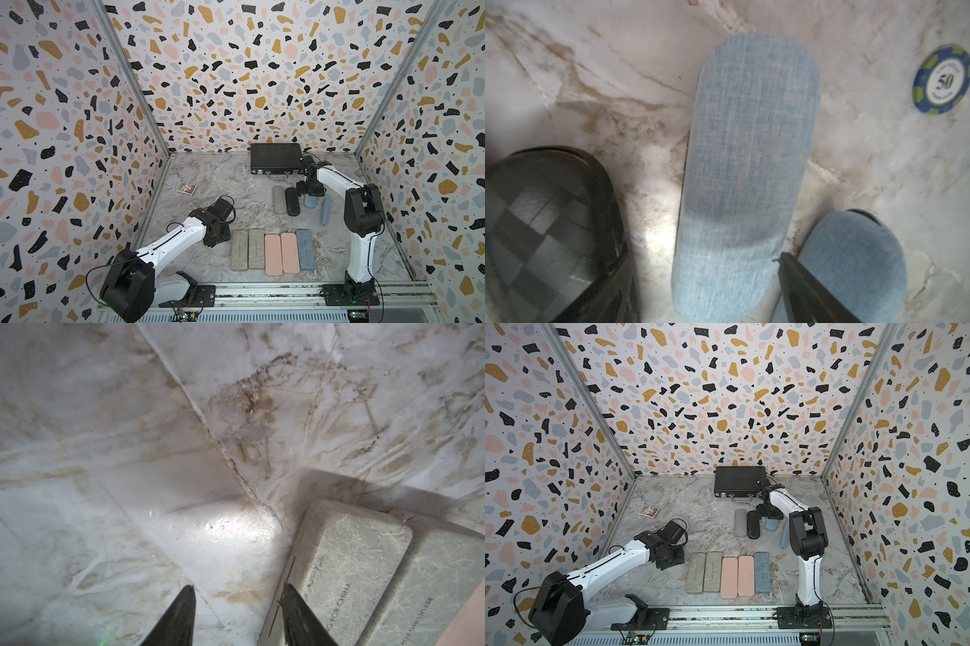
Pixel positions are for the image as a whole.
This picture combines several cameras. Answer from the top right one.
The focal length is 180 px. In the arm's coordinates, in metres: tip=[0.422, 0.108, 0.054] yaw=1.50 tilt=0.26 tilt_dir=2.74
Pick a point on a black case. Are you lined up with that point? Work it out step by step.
Black case: pixel (547, 217)
Where the gripper would land: (704, 241)
Offset right in the image ≈ -0.077 m
Offset up in the image ≈ 0.025 m
Image right, in the arm's axes = (cos(yaw), sin(yaw)) = (cos(1.50), sin(1.50)) = (0.071, 0.997)
Image up, in the arm's axes = (-sin(yaw), cos(yaw)) = (-0.997, 0.071)
Move = offset right × image right + offset up × image up = -0.077 × (0.071, 0.997) + 0.025 × (-0.997, 0.071) = (-0.030, -0.075) m
Target = tip + move = (0.422, 0.108) + (-0.030, -0.075) = (0.392, 0.033) m
Distance to move = √((-0.030)² + (-0.075)²) = 0.081 m
Lined up (within 0.02 m)? 0.081 ≥ 0.02, so no
